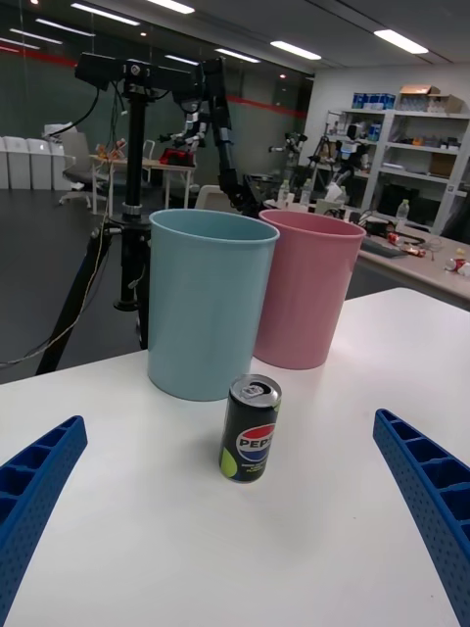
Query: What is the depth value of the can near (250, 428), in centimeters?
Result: 36.9 cm
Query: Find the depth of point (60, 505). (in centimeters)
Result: 34.9 cm
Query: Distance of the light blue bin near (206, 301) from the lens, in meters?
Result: 0.449 m
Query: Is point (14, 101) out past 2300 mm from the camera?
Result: yes
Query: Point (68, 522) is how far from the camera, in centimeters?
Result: 33.4 cm
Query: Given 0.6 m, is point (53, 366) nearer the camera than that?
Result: no
